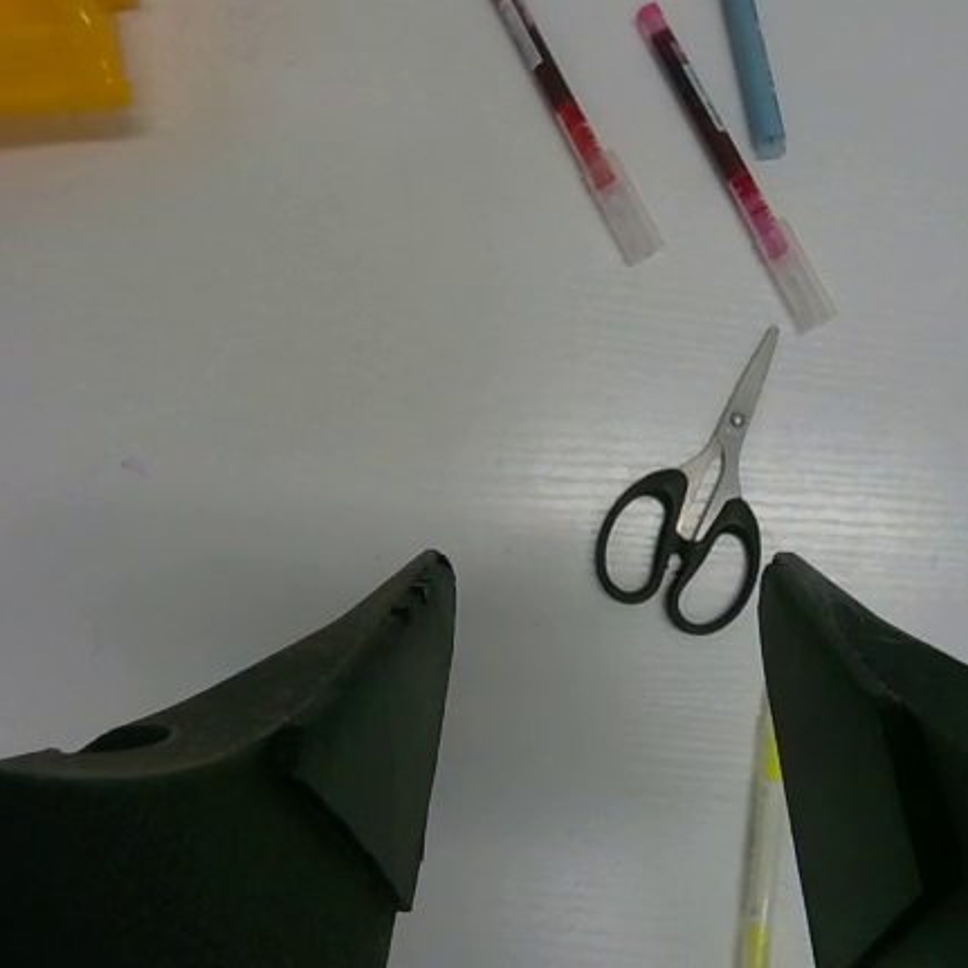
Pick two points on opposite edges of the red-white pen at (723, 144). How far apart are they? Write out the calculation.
Real span ~ 13.9 cm
Opposite edges: (649, 4), (819, 323)
Span in the image = sqrt((819 - 649)**2 + (323 - 4)**2) = 361 px
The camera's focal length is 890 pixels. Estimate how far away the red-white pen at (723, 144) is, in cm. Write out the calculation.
Distance from the camera = focal length * real span / span in the image = 890 * 13.9 / 361 = 34.3 cm
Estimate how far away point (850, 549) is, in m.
0.322
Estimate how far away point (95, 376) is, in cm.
30.7
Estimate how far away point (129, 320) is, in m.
0.311
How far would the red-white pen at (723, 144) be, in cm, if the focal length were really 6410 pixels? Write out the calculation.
Distance from the camera = focal length * real span / span in the image = 6410 * 13.9 / 361 = 246.8 cm
